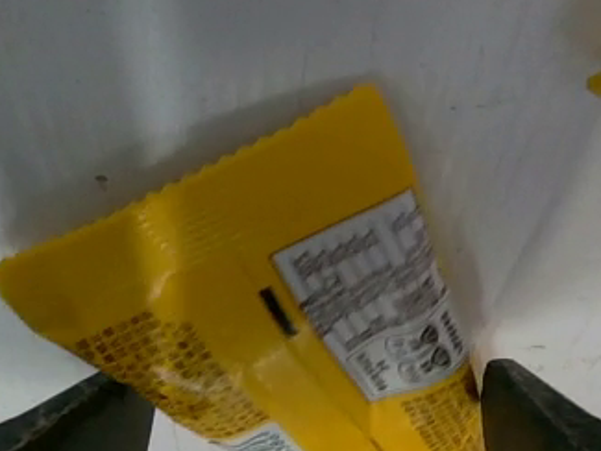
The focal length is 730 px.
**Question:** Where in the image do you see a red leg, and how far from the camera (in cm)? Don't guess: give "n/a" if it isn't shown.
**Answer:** n/a

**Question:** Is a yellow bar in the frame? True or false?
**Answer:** True.

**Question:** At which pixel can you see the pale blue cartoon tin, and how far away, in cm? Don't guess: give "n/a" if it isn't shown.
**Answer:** n/a

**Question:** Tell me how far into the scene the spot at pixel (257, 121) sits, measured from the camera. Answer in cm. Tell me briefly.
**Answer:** The spot at pixel (257, 121) sits 10.3 centimeters from the camera.

